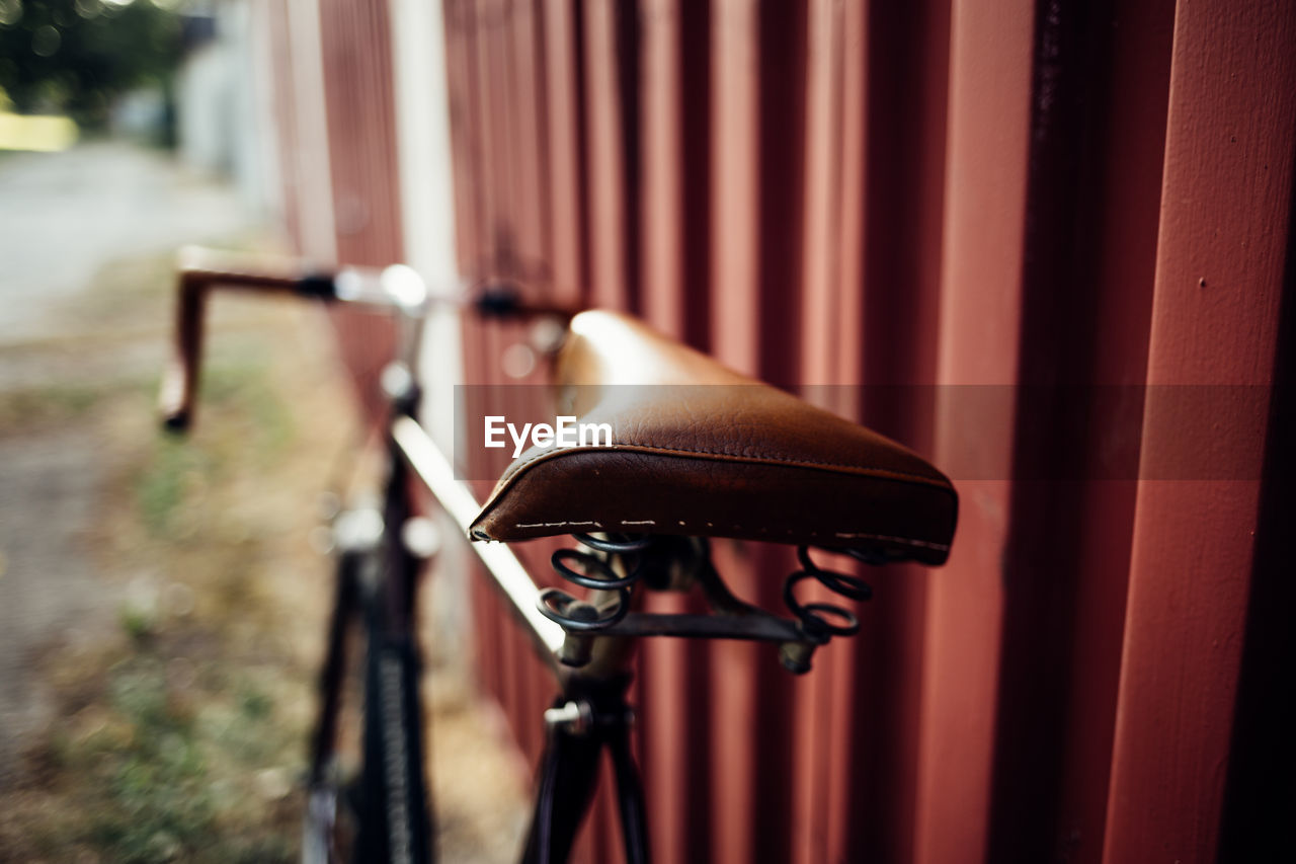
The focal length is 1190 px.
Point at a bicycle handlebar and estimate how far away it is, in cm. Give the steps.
Location: (306, 286)
Edges: (178, 320), (570, 309)
Apparent size = √((570 − 178)² + (320 − 309)²) = 392 px
True size ≈ 34.9 cm
Depth = focal length × true size / apparent size = 1190 × 34.9 / 392 = 105.9 cm
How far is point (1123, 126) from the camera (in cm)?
65.8
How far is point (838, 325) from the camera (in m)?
0.841
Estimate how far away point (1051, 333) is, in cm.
69.8
